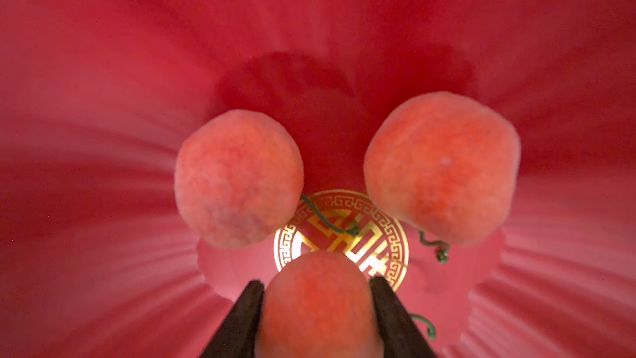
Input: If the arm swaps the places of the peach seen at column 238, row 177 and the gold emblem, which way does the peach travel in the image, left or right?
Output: Right.
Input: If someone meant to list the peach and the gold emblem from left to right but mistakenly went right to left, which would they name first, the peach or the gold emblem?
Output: The gold emblem.
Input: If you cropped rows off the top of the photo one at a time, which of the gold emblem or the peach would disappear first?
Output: The peach.
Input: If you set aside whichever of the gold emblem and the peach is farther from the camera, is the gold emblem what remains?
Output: No.
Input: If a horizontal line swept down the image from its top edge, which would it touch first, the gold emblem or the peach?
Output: The peach.
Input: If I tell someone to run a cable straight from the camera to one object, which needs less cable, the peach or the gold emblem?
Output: The peach.
